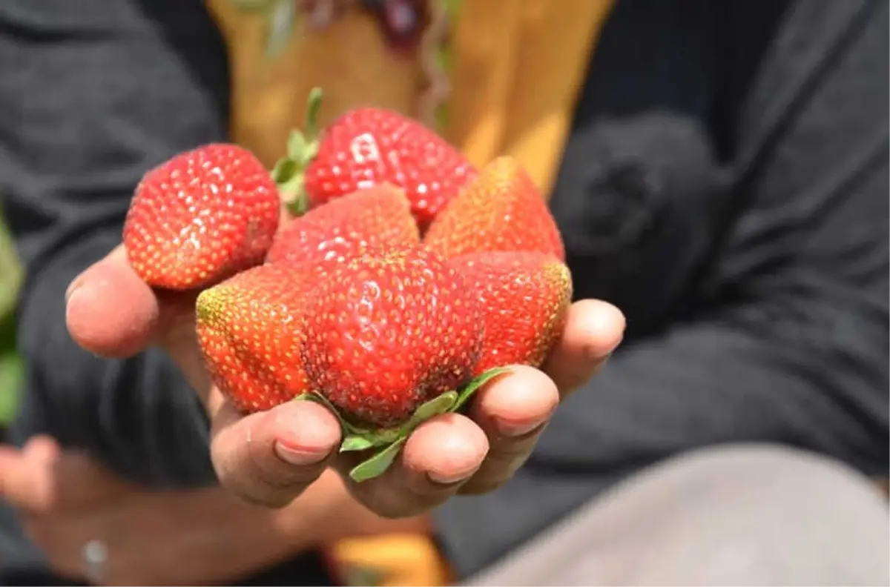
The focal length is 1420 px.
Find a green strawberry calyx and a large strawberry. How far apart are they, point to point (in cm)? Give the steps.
Green strawberry calyx: pixel (400, 433), depth ≈ 27.1 cm
Large strawberry: pixel (372, 161), depth ≈ 32.9 cm
Gap in the image plane ≈ 5.8 cm
Depth gap = 32.9 − 27.1 = 5.8 cm
Distance = √(gap in the image plane² + depth gap²) = √(5.8² + 5.8²) = 8.2 cm
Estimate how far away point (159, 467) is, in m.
0.390
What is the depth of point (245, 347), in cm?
28.5
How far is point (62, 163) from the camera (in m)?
0.429
